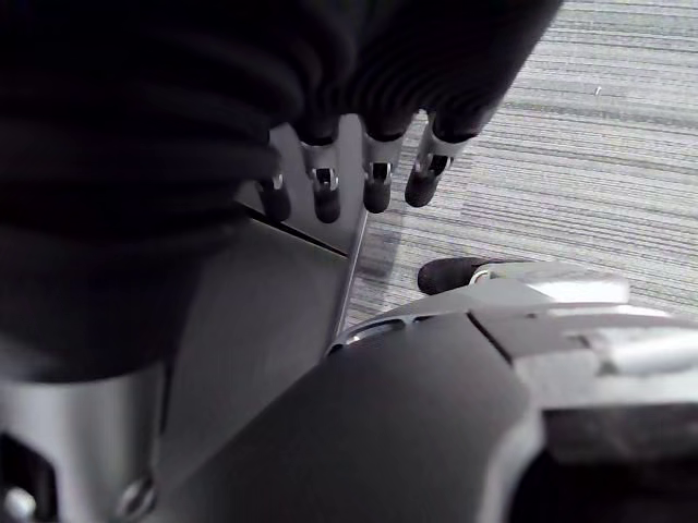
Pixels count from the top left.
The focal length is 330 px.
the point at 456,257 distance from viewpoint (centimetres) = 60.0
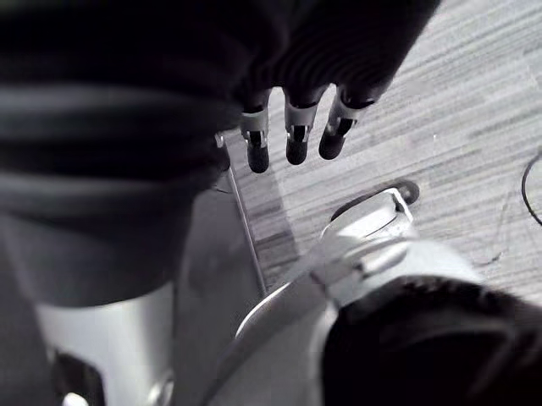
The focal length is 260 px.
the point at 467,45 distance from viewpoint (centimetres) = 56.3
